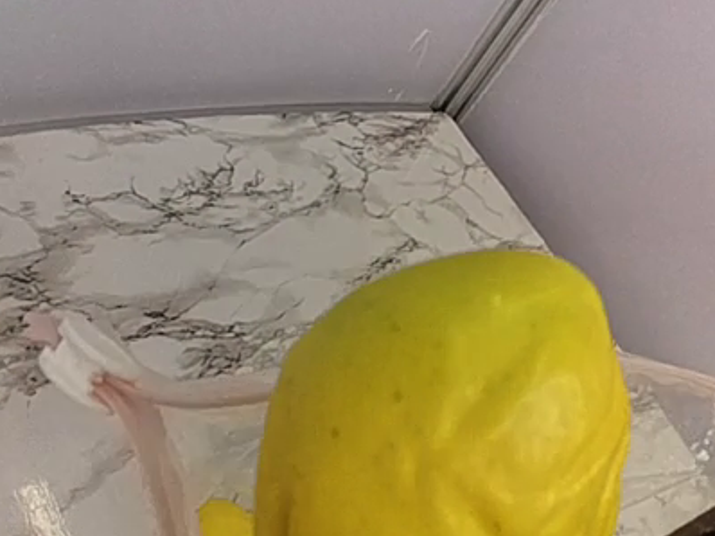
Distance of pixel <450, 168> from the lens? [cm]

It's about 65.8 cm away.

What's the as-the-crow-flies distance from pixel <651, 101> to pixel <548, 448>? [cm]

Straight line: 60.8 cm.

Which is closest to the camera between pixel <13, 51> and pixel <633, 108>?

Going with pixel <13, 51>.

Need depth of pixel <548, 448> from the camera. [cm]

Close to 5.8 cm.

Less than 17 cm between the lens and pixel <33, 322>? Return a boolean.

false

